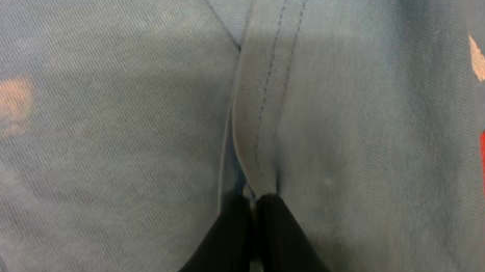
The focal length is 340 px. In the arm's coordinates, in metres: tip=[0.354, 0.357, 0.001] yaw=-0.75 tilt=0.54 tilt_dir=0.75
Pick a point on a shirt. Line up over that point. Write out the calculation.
Shirt: pixel (81, 60)
Where the gripper would land: (253, 209)
Offset right in the image ≈ -0.054 m
Offset up in the image ≈ 0.044 m
Image right, in the arm's axes = (cos(yaw), sin(yaw)) = (cos(-0.75), sin(-0.75)) = (0.732, -0.682)
Image up, in the arm's axes = (-sin(yaw), cos(yaw)) = (0.682, 0.732)
Move = offset right × image right + offset up × image up = -0.054 × (0.732, -0.682) + 0.044 × (0.682, 0.732) = (-0.010, 0.069) m
New position = tip + move = (0.354, 0.357) + (-0.010, 0.069) = (0.344, 0.426) m
Distance to move = √((-0.010)² + 0.069²) = 0.070 m
Already lined up (within 0.02 m)? 0.070 ≥ 0.02, so no
